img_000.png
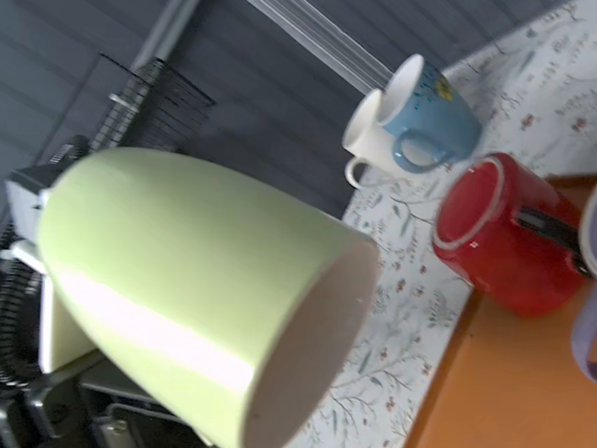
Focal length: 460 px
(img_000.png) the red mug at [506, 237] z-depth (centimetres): 27.0
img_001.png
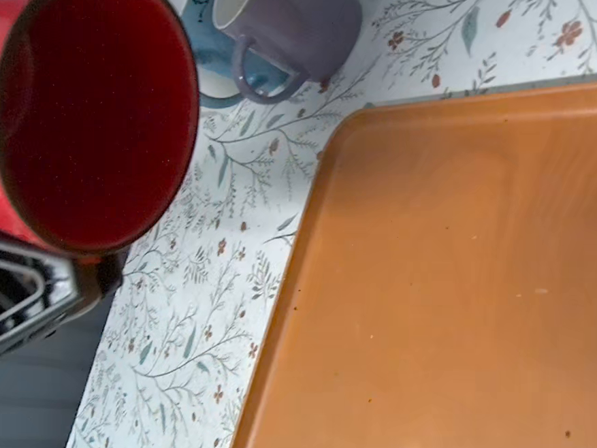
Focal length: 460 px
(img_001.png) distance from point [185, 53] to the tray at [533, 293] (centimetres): 17.0
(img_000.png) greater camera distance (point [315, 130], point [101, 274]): point [315, 130]
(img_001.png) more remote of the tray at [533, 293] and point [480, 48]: point [480, 48]
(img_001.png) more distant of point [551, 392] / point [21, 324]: point [21, 324]
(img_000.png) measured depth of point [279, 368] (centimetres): 14.3
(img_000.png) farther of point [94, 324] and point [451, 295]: point [451, 295]
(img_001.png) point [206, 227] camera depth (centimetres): 51.1
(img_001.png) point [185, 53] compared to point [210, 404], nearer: point [185, 53]
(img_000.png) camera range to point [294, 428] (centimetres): 17.0
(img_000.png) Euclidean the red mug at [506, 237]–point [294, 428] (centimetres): 17.8
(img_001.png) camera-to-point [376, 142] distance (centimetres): 31.2
